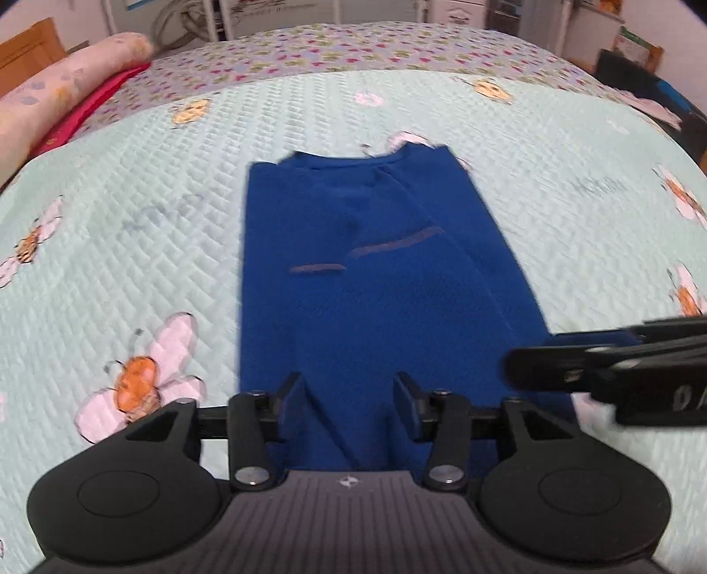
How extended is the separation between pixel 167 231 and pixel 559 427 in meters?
0.37

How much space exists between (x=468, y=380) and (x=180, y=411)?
169 millimetres

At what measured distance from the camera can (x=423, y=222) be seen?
0.873 feet

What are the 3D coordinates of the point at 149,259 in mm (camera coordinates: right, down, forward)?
(-208, -42, 296)

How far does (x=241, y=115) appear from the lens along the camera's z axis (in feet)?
1.52

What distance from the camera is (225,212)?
32.6cm

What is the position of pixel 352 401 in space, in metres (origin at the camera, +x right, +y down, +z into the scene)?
(0.003, 0.063, 0.197)

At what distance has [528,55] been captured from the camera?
0.74 meters

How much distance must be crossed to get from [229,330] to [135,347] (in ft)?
0.31

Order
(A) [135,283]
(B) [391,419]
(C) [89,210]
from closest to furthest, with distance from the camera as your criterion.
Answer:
(B) [391,419] → (A) [135,283] → (C) [89,210]

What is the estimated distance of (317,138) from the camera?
39.9 cm

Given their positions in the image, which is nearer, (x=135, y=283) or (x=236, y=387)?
(x=236, y=387)

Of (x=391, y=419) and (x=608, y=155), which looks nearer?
(x=391, y=419)

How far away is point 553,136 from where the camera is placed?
0.41 m

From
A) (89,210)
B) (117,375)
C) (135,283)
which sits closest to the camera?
(117,375)

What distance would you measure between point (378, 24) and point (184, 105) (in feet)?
2.89

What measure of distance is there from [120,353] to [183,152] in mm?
317

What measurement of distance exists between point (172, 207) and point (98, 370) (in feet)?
0.67

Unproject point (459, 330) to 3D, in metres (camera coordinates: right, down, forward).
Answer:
(0.077, 0.021, 0.217)

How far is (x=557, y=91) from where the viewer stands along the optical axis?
55.2cm

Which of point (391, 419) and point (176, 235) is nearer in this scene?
point (391, 419)

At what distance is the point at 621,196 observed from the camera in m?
0.33

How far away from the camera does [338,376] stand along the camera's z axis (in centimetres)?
20.6
